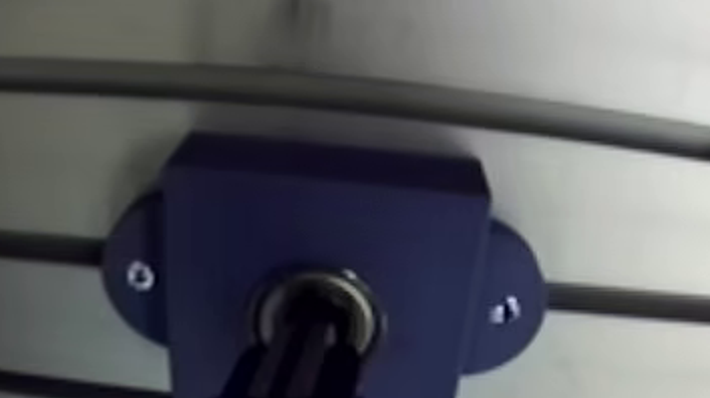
3D dist the point at (427, 216) to the point at (499, 234) - 25 millimeters
the point at (499, 234) camera depth - 188 millimeters
the point at (497, 288) range from camera - 192 millimeters
the point at (47, 165) → the point at (497, 288) length - 125 millimeters
the point at (352, 41) distance to camera - 183 millimeters
